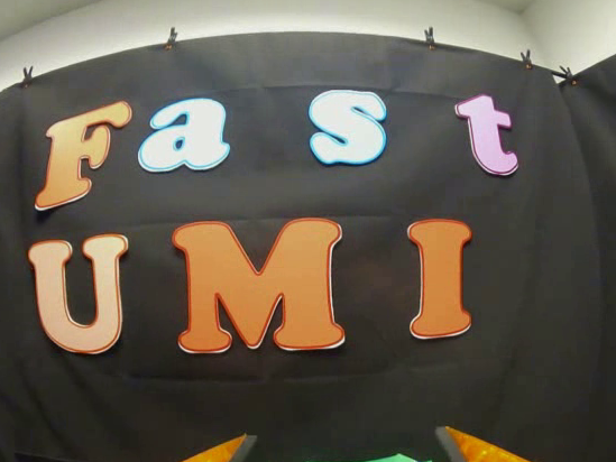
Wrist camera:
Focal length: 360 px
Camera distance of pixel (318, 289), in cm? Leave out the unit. 80.7
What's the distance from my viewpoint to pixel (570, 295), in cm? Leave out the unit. 83.3
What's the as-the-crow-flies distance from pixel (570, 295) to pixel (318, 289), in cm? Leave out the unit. 74.0
